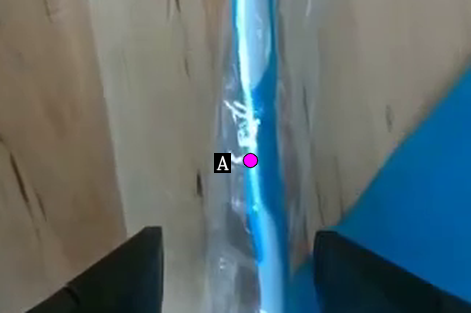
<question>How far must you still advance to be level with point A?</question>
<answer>0.010 meters</answer>
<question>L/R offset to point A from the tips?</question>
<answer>right: 0.002 meters</answer>
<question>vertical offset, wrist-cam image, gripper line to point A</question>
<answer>up: 0.021 meters</answer>
